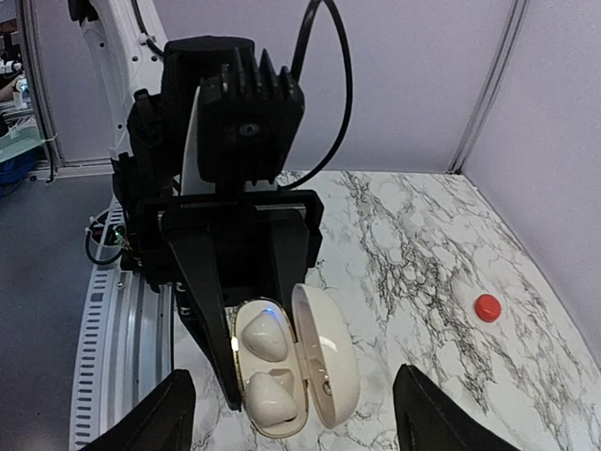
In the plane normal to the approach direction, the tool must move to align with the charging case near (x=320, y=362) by 0.8 cm to the right and 0.5 cm up.
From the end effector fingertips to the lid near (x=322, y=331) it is 2.0 cm.
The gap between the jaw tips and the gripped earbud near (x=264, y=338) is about 2.1 cm.
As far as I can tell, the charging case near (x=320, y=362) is 9.7 cm from the camera.
